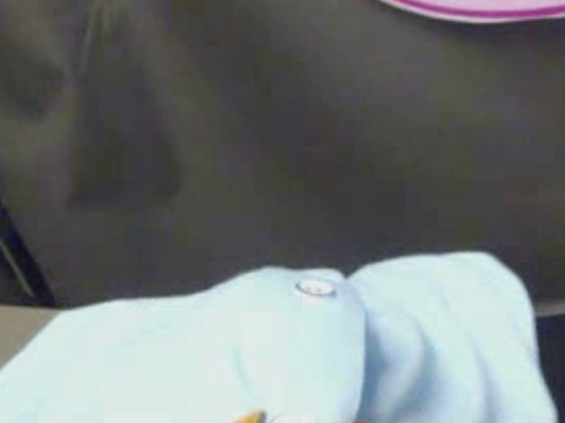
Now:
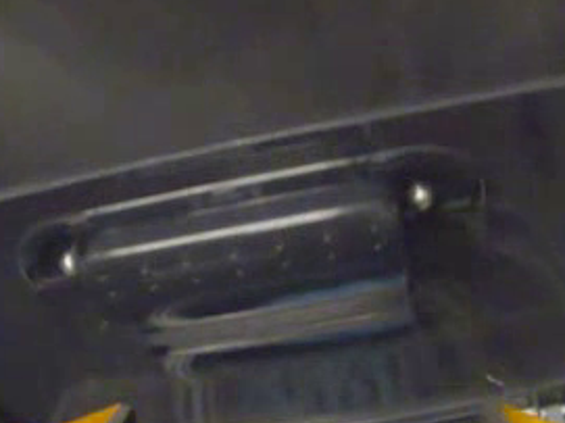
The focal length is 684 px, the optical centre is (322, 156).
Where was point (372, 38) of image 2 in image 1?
out of view
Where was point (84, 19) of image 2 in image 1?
out of view
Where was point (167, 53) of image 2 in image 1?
out of view
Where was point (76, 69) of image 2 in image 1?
out of view
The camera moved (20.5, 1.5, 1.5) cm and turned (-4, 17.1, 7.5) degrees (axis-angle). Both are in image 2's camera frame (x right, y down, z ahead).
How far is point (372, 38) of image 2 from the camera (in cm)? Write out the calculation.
In image 1: out of view, so can't triangulate
Depth ~ 43.1 cm
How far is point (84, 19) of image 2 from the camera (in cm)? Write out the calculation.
In image 1: out of view, so can't triangulate
Depth ~ 41.0 cm
